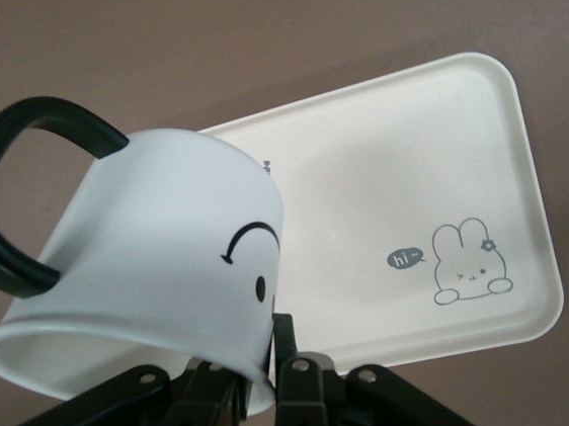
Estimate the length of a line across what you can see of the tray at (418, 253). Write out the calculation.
Actual span ~ 22.3 cm
Edge pixels: (353, 86), (433, 358)
Span in the image = sqrt((433 - 353)**2 + (358 - 86)**2) = 284 px
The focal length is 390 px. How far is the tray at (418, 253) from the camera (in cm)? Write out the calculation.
Depth = focal length * actual span / span in the image = 390 * 22.3 / 284 = 30.6 cm
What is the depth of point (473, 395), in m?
0.313
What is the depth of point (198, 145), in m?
0.140
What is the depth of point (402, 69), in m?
0.300
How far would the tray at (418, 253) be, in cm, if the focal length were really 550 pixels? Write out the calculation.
Depth = focal length * actual span / span in the image = 550 * 22.3 / 284 = 43.2 cm
